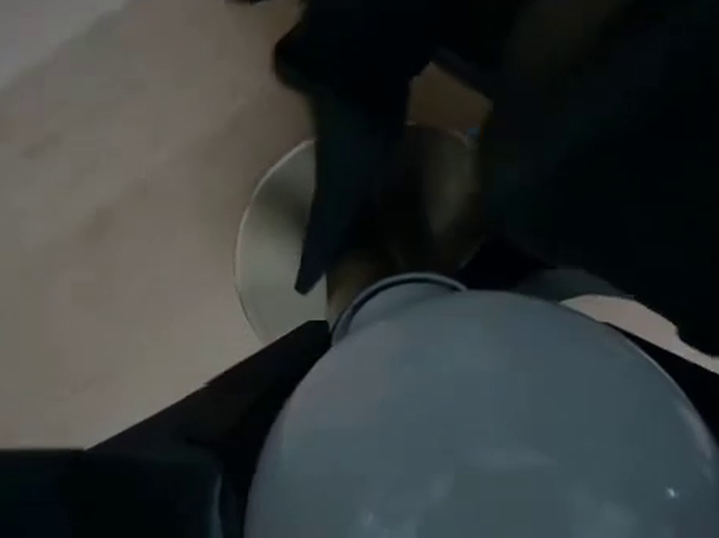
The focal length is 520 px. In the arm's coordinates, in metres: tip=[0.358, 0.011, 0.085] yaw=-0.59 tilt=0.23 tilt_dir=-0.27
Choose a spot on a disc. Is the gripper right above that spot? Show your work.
Disc: at (284, 236)
Where the gripper would land: (383, 234)
Offset right in the picture ≈ -0.037 m
Offset up in the picture ≈ 0.001 m
Picture right, in the arm's axes = (cos(yaw), sin(yaw)) = (cos(-0.59), sin(-0.59)) = (0.831, -0.556)
Picture up, in the arm's axes = (-sin(yaw), cos(yaw)) = (0.556, 0.831)
Move = offset right * picture right + offset up * picture up = -0.037 * (0.831, -0.556) + 0.001 * (0.556, 0.831) = (-0.030, 0.021) m
Goal = tip + move = (0.358, 0.011) + (-0.030, 0.021) = (0.328, 0.032) m
Distance to move = sqrt((-0.030)^2 + 0.021^2) = 0.037 m
Lined up (within 0.02 m)? 0.037 >= 0.02, so no
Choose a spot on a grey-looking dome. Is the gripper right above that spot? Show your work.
Grey-looking dome: at (484, 410)
Where the gripper would land: (383, 234)
Offset right in the picture ≈ -0.012 m (measured parallel to the ground, though from here the point appears right of the landing spot)
Offset up in the picture ≈ 0.015 m (measured parallel to the ground, though from here the point appears below the landing spot)
Picture right, in the arm's axes = (cos(yaw), sin(yaw)) = (cos(-0.59), sin(-0.59)) = (0.831, -0.556)
Picture up, in the arm's axes = (-sin(yaw), cos(yaw)) = (0.556, 0.831)
Move = offset right * picture right + offset up * picture up = -0.012 * (0.831, -0.556) + 0.015 * (0.556, 0.831) = (-0.002, 0.019) m
Goal = tip + move = (0.358, 0.011) + (-0.002, 0.019) = (0.356, 0.030) m
Distance to move = sqrt((-0.002)^2 + 0.019^2) = 0.019 m
Lined up (within 0.02 m)? 0.019 < 0.02, so yes
